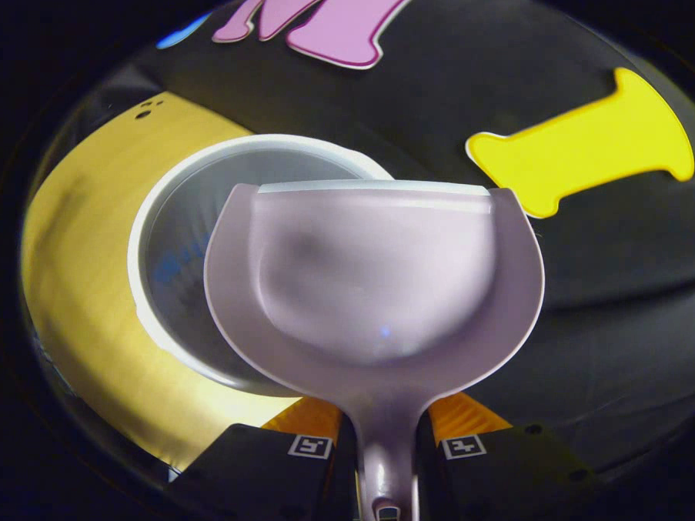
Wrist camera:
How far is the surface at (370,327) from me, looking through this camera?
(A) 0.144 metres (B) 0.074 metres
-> A
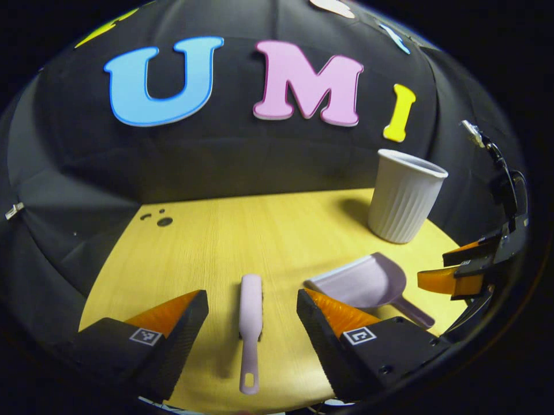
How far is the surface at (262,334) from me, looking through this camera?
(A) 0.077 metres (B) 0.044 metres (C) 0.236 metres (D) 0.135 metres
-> C
